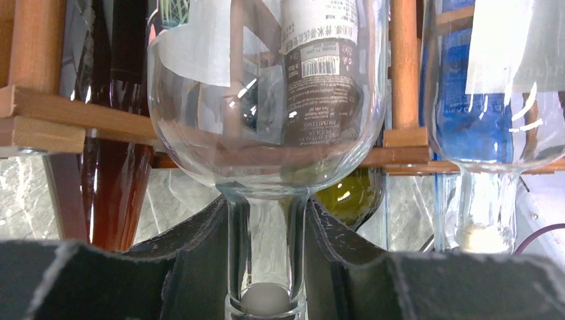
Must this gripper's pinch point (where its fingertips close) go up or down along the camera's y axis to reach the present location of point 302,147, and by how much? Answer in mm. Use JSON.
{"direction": "up", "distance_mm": 23}

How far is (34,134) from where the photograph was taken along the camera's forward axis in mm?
86

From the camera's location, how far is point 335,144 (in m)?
0.107

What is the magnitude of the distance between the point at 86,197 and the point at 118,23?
9.9 centimetres

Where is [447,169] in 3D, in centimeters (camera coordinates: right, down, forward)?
(12.9, 0.6, 22.2)

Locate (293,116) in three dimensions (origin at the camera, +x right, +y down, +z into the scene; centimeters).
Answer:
(0.4, -1.6, 10.1)

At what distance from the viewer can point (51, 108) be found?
0.293 feet

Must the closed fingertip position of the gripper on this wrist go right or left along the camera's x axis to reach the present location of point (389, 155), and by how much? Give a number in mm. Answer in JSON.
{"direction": "right", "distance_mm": 59}

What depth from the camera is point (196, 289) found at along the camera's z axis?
0.072 m

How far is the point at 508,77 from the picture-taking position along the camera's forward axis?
0.555ft

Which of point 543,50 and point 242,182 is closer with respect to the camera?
point 242,182

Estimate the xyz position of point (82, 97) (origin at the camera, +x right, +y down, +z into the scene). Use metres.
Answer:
(-0.102, -0.033, 0.146)

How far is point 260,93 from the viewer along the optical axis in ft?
0.320

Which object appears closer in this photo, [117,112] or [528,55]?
[117,112]

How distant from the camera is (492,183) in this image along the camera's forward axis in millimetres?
188

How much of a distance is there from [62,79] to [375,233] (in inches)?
14.90

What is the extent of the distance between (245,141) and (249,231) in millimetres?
38

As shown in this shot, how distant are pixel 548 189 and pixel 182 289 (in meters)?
0.639

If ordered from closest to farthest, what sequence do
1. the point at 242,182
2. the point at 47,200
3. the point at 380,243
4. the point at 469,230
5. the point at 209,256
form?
the point at 209,256, the point at 242,182, the point at 469,230, the point at 47,200, the point at 380,243

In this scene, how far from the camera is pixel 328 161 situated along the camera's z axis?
0.357 feet

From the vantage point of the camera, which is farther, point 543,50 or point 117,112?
point 543,50

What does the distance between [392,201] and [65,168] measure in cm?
38.3

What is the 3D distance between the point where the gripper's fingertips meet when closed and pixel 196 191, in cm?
18.9

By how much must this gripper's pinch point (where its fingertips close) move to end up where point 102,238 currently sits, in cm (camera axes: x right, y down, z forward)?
(-9.9, 2.7, 1.8)

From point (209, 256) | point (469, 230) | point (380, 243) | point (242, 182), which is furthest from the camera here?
point (380, 243)

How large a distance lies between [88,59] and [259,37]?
107 millimetres

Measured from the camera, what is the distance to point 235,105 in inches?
3.80
